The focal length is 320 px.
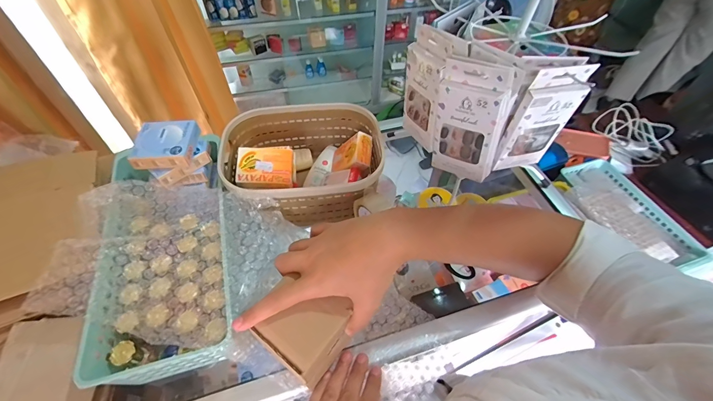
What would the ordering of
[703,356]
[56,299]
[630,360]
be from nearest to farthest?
[703,356] → [630,360] → [56,299]

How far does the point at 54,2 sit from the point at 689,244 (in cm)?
142.9

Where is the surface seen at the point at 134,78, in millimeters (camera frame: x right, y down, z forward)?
(-625, -344, 904)

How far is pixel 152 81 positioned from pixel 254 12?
799 mm

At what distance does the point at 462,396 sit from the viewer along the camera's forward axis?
0.925ft

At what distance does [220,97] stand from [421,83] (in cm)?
125.7

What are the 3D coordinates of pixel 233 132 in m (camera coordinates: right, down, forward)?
(-0.177, -0.098, 0.464)

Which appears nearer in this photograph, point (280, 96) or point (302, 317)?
point (302, 317)

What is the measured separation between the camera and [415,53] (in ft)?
1.268

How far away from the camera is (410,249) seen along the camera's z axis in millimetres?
296

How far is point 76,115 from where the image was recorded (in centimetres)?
65.9

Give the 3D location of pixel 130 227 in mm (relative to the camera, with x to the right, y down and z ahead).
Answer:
(-282, 34, 400)

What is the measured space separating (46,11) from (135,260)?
72.8 centimetres

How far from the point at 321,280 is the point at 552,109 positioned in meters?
0.309

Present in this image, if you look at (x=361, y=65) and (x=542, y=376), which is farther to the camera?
(x=361, y=65)

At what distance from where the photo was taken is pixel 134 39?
86.5 cm

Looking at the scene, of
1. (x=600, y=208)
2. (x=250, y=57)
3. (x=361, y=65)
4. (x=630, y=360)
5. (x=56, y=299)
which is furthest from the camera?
(x=361, y=65)

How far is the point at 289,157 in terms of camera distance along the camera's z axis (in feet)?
1.462

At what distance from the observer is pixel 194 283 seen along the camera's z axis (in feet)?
1.121

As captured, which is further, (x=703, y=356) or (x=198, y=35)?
(x=198, y=35)

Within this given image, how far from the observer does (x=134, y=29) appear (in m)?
0.868

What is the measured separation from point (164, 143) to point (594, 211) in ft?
2.321

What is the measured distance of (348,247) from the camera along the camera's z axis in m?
0.297
